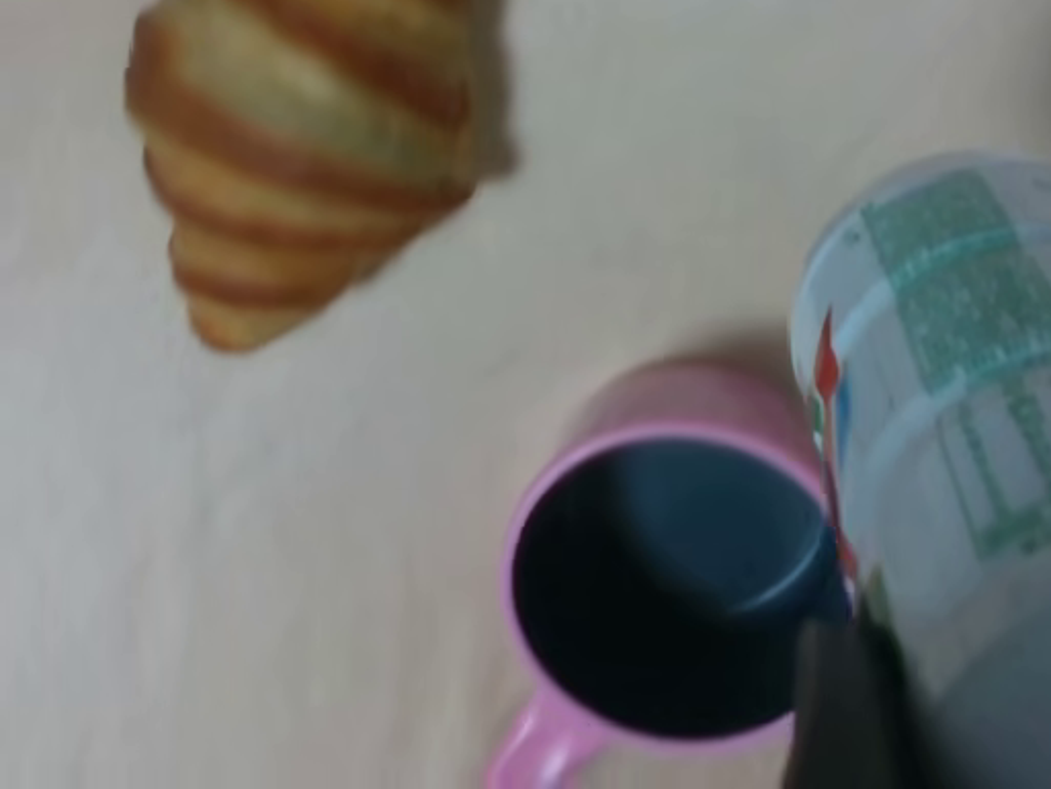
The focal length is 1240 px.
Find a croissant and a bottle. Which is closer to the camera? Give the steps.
Croissant: pixel (318, 72), depth ≈ 26.4 cm
Bottle: pixel (1025, 462), depth ≈ 11.2 cm
Depths: 11.2 < 26.4
Answer: bottle
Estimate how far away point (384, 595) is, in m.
0.349
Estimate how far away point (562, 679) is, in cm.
29.1
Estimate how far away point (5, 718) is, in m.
0.376
